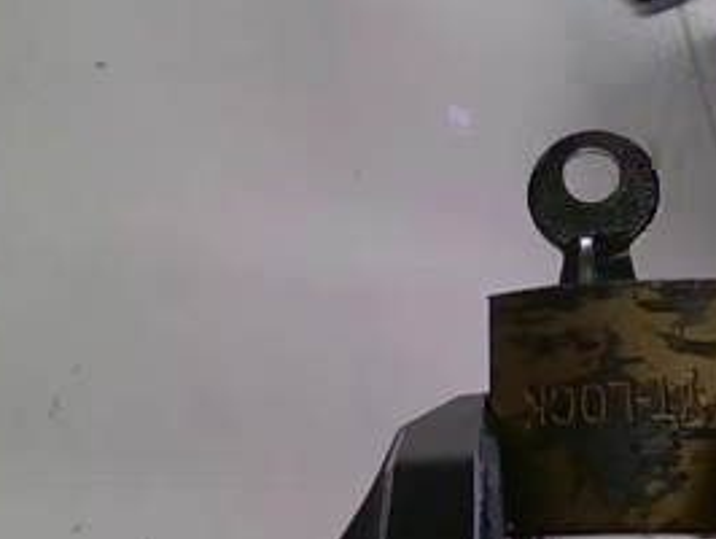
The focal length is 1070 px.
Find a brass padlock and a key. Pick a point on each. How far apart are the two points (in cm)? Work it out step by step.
Brass padlock: at (615, 413), depth ≈ 9.2 cm
Key: at (588, 198), depth ≈ 11.1 cm
Gap in the image plane ≈ 2.2 cm
Depth gap = 11.1 - 9.2 = 1.9 cm
Distance = √(gap in the image plane² + depth gap²) = √(2.2² + 1.9²) = 2.9 cm
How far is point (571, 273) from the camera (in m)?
0.105
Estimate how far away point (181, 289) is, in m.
0.190
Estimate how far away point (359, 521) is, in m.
0.077
